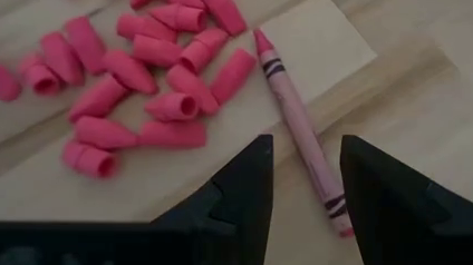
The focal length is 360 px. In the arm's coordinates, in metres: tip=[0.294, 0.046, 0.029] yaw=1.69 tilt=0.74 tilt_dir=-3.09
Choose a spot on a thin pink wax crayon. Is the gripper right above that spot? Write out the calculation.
Thin pink wax crayon: at (330, 190)
Going straight down, the gripper lands at: (297, 172)
Offset right in the image ≈ 0.012 m
Offset up in the image ≈ -0.008 m
Image right, in the arm's axes = (cos(yaw), sin(yaw)) = (cos(1.69), sin(1.69)) = (-0.119, 0.993)
Image up, in the arm's axes = (-sin(yaw), cos(yaw)) = (-0.993, -0.119)
Move = offset right * image right + offset up * image up = 0.012 * (-0.119, 0.993) + (-0.008) * (-0.993, -0.119) = (0.007, 0.013) m
Goal = tip + move = (0.294, 0.046) + (0.007, 0.013) = (0.301, 0.059) m
Length of the move = sqrt(0.007^2 + 0.013^2) = 0.015 m
Lined up (within 0.02 m)? 0.015 < 0.02, so yes
